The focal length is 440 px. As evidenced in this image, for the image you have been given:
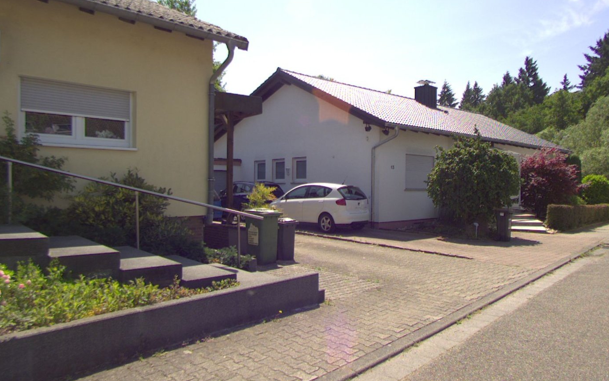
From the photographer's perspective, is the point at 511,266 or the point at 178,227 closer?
the point at 178,227

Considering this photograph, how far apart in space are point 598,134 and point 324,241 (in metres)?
56.2

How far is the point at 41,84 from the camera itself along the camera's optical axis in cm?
670

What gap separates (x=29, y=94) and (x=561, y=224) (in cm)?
1661

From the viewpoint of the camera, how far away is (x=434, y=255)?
10.0m

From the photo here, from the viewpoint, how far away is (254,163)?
70.5 ft

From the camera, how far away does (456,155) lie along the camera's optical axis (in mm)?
13475

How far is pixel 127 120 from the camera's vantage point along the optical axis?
7542 mm

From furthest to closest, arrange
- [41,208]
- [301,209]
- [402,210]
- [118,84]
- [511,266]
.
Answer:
[402,210]
[301,209]
[511,266]
[118,84]
[41,208]

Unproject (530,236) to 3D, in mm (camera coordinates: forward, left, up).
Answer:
(13674, -7031, -1363)

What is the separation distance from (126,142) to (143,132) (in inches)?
13.3

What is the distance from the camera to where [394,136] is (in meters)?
15.0

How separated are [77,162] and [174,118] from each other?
5.92ft

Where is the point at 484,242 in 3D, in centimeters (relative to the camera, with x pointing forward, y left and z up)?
(1221, -499, -138)

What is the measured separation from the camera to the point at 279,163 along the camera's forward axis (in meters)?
20.0

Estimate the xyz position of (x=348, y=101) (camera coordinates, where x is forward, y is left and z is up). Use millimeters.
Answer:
(15744, -1583, 3092)

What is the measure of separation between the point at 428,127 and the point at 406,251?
665cm

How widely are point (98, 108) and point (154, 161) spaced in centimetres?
120

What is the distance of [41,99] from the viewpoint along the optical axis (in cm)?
672

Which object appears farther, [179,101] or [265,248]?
[265,248]

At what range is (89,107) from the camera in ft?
23.5

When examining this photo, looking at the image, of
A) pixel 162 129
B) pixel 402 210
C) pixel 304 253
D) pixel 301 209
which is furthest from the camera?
pixel 402 210

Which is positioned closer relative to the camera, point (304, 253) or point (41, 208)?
point (41, 208)
